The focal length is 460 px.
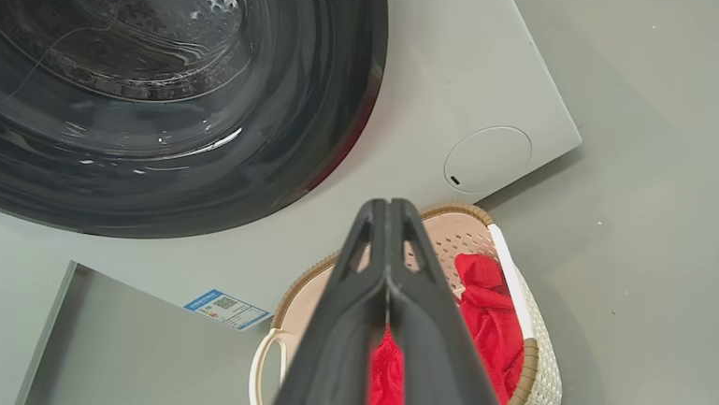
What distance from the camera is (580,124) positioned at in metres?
0.604

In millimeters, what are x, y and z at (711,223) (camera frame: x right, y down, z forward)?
(361, 21, 429)

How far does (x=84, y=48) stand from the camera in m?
0.471

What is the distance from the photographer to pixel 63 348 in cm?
120.5

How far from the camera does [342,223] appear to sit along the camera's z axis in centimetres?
60.5

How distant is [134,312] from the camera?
1076 mm

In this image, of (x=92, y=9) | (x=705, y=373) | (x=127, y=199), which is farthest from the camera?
(x=127, y=199)

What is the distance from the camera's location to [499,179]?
22.78 inches

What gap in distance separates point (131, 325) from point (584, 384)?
3.192 feet

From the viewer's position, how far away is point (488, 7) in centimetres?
42.3

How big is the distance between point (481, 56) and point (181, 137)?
0.325m

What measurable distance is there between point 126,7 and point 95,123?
131 mm

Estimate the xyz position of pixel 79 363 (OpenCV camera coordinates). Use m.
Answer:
(-0.636, 0.369, 1.106)

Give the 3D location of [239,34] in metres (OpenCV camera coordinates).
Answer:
(-0.111, -0.159, 0.447)

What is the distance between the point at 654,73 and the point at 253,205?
0.538 m

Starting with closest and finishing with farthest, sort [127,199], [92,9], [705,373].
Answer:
[705,373]
[92,9]
[127,199]

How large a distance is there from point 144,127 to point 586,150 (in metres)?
0.531

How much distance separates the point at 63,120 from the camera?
0.499 metres

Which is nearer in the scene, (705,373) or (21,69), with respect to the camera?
(705,373)

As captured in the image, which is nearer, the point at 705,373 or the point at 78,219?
the point at 705,373

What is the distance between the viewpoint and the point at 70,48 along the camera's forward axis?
468 millimetres

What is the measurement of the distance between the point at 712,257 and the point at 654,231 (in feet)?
0.204
